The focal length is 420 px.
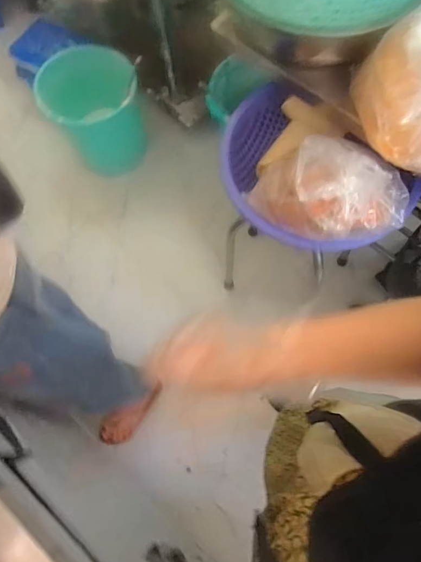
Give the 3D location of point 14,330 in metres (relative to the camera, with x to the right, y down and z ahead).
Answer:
(-0.295, 0.077, 0.671)

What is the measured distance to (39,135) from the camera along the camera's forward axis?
66.16 inches

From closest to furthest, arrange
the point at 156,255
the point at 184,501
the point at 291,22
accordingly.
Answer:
the point at 291,22 → the point at 184,501 → the point at 156,255

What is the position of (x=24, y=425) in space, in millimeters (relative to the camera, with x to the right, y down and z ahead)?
(-346, 274, 822)

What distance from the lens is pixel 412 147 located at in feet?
2.00

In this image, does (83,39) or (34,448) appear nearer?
(34,448)

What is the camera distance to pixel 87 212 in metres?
1.62

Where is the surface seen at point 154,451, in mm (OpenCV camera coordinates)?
(-158, 504, 1241)

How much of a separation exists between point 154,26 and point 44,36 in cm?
47.8

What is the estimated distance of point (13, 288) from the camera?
0.64 m

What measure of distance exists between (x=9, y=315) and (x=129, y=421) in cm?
70.5

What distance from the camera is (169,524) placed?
109.3 centimetres

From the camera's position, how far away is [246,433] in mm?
1240

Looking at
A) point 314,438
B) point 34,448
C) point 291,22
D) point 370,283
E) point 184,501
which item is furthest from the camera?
point 370,283

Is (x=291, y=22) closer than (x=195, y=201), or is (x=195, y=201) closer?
(x=291, y=22)

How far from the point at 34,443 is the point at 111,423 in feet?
1.53

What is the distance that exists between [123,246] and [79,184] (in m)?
0.30

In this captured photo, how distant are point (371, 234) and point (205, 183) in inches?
35.13

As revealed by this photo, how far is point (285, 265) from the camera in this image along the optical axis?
1429 mm

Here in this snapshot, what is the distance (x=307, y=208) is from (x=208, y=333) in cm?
87.5

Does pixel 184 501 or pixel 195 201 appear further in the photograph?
pixel 195 201

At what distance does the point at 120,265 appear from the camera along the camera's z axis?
1516mm

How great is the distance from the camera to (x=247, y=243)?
1.46 meters
